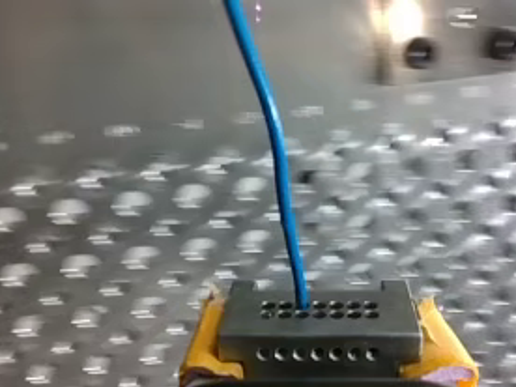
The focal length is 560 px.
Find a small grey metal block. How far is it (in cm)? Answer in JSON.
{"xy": [354, 337], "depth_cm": 11.1}
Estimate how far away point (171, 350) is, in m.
0.214
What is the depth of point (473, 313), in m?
0.235
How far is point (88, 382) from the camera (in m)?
0.212
